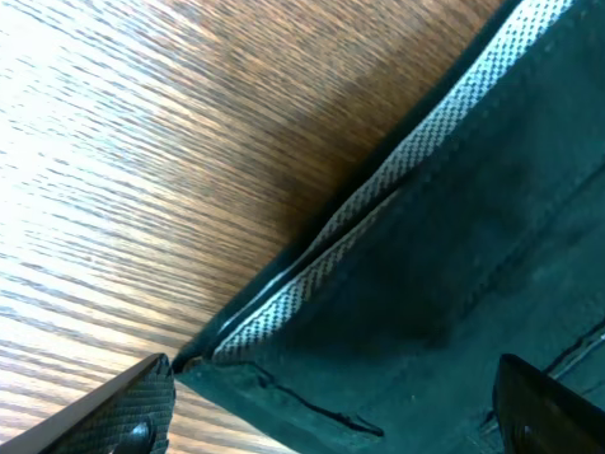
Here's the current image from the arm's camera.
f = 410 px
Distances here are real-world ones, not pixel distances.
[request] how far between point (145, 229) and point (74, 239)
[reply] about 0.016 m
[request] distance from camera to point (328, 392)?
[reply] about 0.131 m
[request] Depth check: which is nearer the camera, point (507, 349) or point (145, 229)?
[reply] point (145, 229)
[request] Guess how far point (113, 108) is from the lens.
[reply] about 0.087 m
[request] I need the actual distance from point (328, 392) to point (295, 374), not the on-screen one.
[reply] about 0.014 m
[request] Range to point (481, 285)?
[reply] about 0.122 m
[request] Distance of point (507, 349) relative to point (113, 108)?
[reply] about 0.136 m
